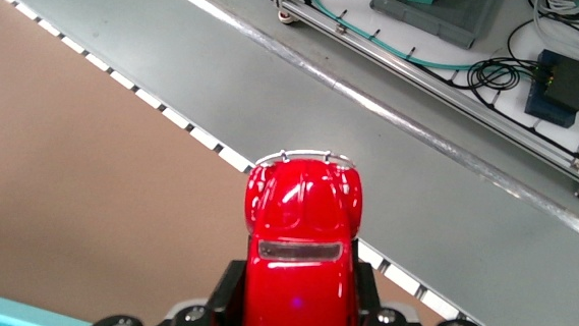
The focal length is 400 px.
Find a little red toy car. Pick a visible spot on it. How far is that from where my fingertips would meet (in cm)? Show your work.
Where the fingertips would meet: at (302, 285), depth ≈ 16.4 cm
Little red toy car: at (303, 193), depth ≈ 14.3 cm
Forward = object depth - fingertip depth = 14.3 - 16.4 = -2.1 cm
Right of the fingertips ≈ 0.2 cm
Down from the fingertips ≈ -4.1 cm
Distance = √(forward² + right² + down²) = √((-2.1)² + 0.2² + (-4.1)²) = 4.6 cm
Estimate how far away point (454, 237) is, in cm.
110.5
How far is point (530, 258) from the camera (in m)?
1.087
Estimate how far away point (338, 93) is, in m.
1.272
